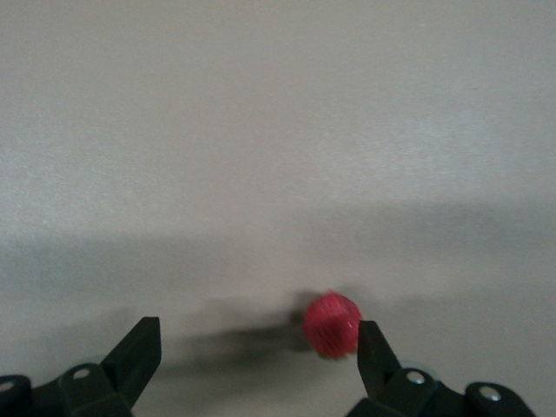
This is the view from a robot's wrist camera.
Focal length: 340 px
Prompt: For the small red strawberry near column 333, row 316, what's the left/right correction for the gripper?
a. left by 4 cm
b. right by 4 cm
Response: b. right by 4 cm

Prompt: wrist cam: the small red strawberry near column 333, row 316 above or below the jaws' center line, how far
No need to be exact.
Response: up by 1 cm

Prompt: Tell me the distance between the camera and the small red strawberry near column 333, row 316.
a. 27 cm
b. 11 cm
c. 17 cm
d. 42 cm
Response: c. 17 cm

